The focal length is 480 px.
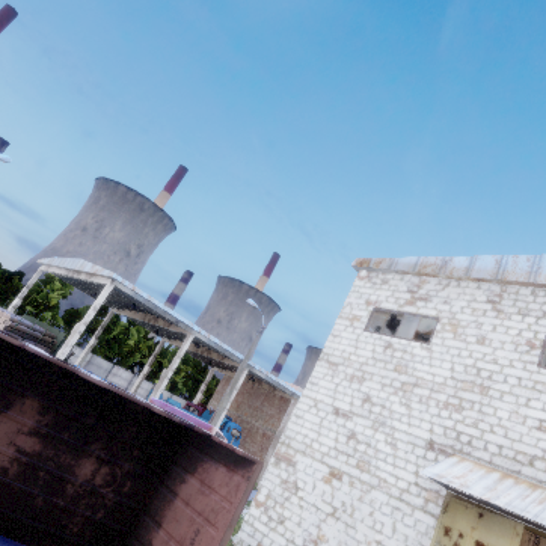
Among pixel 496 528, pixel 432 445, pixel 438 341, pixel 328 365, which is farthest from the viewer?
pixel 328 365

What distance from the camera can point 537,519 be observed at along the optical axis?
32.7ft

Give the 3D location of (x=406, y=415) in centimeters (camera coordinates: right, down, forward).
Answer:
(431, 453, 1499)

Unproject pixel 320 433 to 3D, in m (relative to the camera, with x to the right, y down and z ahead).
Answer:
(1.77, 5.56, 16.77)

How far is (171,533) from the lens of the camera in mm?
9210

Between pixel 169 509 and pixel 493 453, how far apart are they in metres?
8.53

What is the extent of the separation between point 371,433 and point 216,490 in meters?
7.86

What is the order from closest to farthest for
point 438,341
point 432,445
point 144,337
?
point 432,445, point 438,341, point 144,337

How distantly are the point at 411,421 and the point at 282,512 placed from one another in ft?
17.0

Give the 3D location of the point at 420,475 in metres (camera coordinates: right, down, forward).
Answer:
(4.33, 5.89, 13.72)

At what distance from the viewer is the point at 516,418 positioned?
1275 centimetres

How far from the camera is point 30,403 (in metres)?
10.1

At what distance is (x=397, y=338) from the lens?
16.8 metres

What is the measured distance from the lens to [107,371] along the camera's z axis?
60.3 metres

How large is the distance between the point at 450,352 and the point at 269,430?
3232cm

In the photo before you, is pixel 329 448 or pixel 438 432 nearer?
pixel 438 432

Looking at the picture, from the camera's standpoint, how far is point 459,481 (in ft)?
38.2

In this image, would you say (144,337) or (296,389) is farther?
(144,337)

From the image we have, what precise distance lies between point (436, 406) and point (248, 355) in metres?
14.3

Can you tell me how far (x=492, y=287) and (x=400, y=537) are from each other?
807 centimetres

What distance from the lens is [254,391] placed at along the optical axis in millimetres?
48692

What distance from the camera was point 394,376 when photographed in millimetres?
16031

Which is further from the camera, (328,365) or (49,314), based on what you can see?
(49,314)
